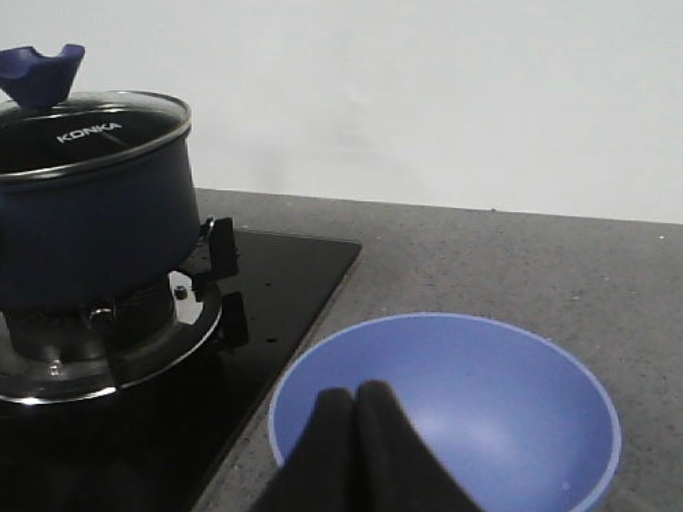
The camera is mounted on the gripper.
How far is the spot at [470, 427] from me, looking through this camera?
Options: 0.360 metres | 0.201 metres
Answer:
0.360 metres
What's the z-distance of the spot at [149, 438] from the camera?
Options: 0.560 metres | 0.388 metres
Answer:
0.388 metres
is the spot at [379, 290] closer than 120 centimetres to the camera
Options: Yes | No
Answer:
Yes
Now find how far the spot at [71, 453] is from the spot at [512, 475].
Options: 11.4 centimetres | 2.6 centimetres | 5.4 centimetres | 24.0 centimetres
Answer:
24.0 centimetres
